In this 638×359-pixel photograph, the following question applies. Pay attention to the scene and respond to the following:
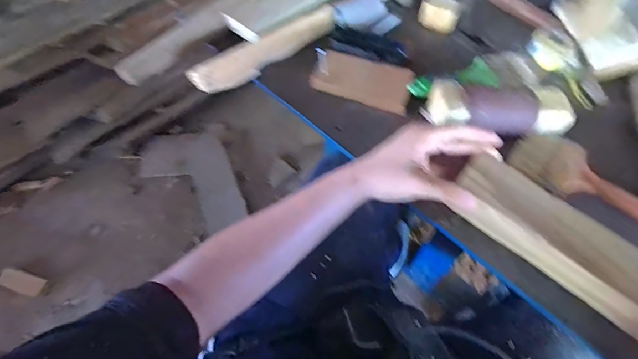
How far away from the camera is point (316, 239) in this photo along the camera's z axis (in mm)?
420

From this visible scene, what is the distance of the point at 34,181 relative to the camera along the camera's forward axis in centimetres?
126.2

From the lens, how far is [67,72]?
4.649 ft

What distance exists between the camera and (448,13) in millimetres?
577

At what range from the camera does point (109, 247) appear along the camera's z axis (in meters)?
1.236

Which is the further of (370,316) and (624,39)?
(624,39)

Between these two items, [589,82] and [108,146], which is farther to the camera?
[108,146]

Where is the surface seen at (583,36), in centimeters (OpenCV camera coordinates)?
(40.2, -21.7, 53.5)

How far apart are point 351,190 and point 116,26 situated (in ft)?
4.469

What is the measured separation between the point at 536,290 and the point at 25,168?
4.978 ft

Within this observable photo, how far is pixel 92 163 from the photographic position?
1338 millimetres

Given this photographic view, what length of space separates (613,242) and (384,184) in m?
0.241

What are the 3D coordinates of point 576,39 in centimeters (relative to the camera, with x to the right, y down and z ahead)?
(39.5, -21.4, 54.0)

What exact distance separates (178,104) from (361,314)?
1.149m

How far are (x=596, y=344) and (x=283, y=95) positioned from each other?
495mm

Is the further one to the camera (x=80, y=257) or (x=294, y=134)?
(x=294, y=134)

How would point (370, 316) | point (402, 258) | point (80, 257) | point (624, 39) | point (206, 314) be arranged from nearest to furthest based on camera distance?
point (206, 314) → point (370, 316) → point (624, 39) → point (402, 258) → point (80, 257)

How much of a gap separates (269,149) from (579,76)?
1.094 m

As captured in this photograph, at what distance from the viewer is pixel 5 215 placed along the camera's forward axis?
122.2 centimetres

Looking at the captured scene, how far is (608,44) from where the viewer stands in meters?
0.520

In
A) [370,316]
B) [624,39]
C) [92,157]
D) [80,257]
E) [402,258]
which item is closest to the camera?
[370,316]

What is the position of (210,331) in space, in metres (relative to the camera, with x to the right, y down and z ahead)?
(-0.113, 0.159, 0.381)

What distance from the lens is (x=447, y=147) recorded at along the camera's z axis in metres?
0.390
